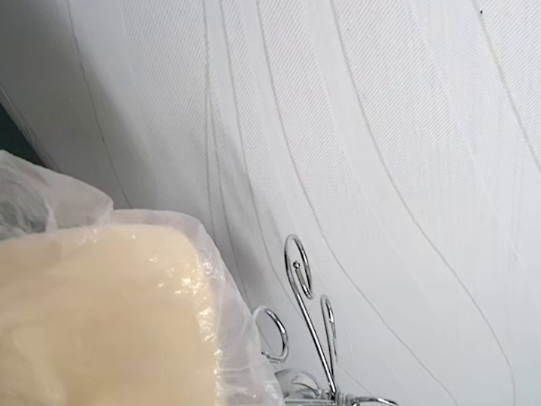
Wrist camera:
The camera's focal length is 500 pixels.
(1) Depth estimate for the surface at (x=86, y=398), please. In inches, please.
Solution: About 11.4 in from the camera.
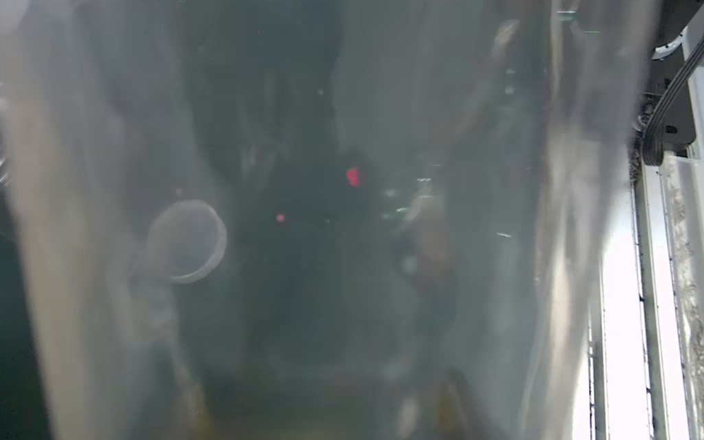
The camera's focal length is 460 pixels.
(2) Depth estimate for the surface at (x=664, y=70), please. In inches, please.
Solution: About 13.8 in from the camera.
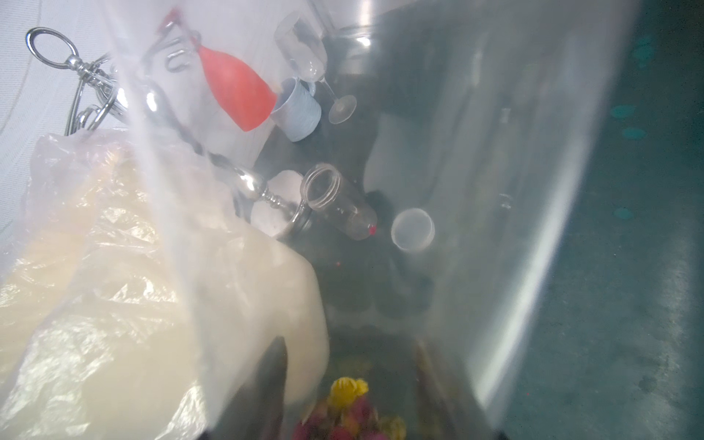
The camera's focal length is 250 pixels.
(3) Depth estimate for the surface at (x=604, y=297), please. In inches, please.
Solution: About 8.4 in from the camera.
